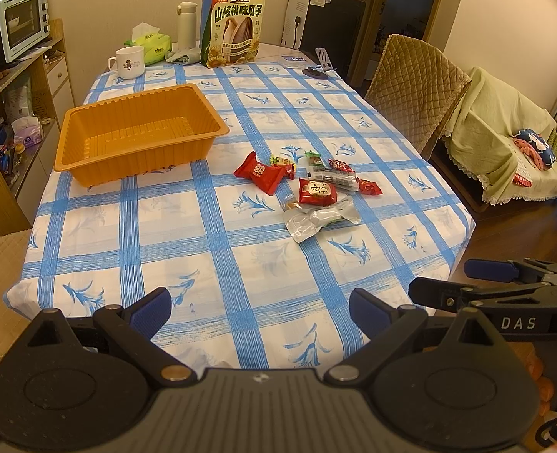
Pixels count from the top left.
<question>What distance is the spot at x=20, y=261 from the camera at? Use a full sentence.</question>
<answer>The distance from the camera to the spot at x=20, y=261 is 56.6cm.</answer>
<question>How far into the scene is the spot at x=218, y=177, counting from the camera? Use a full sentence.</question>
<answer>From the lens, the spot at x=218, y=177 is about 44.7cm away.</answer>
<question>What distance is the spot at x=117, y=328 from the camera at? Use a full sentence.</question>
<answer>Measured from the camera, the spot at x=117, y=328 is 7.3cm away.</answer>
